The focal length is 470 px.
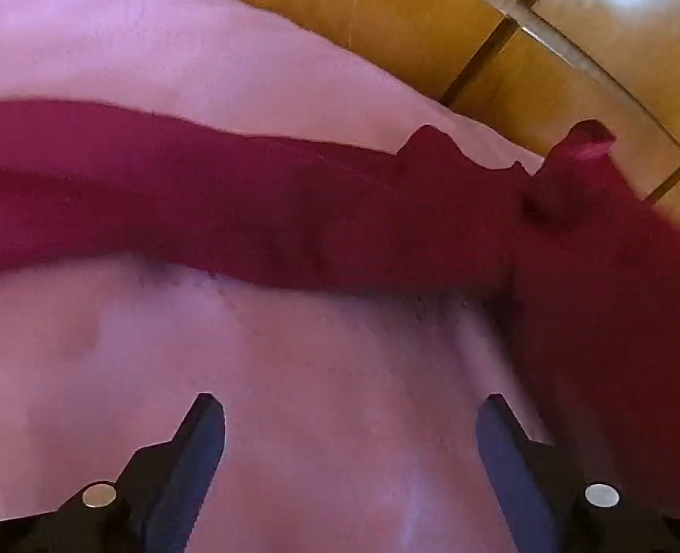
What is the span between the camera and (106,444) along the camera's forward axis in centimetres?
14.5

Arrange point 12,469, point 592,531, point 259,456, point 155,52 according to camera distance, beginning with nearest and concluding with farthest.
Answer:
point 592,531 → point 12,469 → point 259,456 → point 155,52

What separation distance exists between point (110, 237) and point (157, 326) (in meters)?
0.045

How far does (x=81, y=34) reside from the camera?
266mm

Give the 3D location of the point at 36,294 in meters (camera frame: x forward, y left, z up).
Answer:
(0.162, 0.122, -0.006)

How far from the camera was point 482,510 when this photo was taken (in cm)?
20.1

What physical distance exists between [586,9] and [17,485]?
2.067ft

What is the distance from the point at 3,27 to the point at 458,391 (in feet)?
1.247

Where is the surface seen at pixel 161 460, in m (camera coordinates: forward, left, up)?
(0.089, 0.038, -0.038)

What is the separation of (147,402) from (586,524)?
150mm

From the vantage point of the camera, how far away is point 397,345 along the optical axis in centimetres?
24.0

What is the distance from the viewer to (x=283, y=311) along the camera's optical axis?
22.0 centimetres

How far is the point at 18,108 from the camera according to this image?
0.196 metres

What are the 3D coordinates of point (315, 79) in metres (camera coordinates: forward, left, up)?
(0.362, 0.021, 0.160)

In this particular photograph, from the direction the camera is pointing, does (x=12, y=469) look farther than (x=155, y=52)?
No

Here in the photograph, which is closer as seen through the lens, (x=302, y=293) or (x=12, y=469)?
(x=12, y=469)

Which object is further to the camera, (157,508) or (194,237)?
(194,237)

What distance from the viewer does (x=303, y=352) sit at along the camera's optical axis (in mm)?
212

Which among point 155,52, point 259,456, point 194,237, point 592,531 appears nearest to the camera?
point 592,531

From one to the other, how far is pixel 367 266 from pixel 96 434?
14.9cm

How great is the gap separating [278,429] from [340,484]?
0.112 feet

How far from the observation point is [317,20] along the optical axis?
0.468 m

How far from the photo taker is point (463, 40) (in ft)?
1.586
